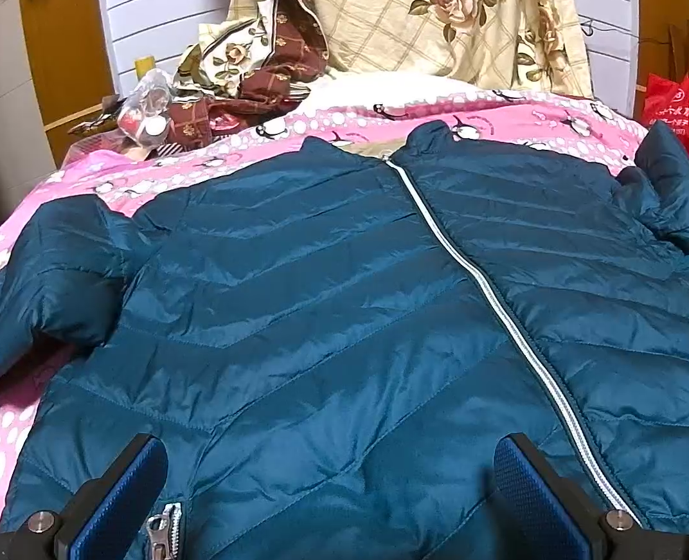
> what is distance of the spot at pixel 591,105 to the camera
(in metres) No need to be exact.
0.54m
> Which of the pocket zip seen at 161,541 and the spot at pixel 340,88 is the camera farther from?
the spot at pixel 340,88
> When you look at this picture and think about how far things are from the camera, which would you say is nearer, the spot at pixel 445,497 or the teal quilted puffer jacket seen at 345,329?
the spot at pixel 445,497
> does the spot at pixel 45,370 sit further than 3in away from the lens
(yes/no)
yes
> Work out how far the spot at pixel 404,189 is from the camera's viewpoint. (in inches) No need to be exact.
14in
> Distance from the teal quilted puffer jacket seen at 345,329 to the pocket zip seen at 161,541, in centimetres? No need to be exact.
13cm
